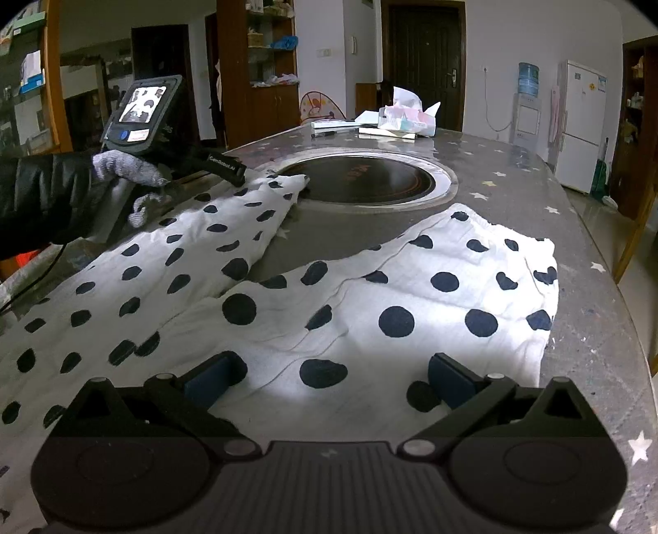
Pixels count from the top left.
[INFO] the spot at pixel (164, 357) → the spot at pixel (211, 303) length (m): 0.046
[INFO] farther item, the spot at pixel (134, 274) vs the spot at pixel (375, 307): spot at pixel (134, 274)
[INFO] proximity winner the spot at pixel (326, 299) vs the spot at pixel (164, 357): spot at pixel (164, 357)
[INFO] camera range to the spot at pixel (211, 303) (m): 0.181
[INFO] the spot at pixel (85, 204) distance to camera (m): 0.231
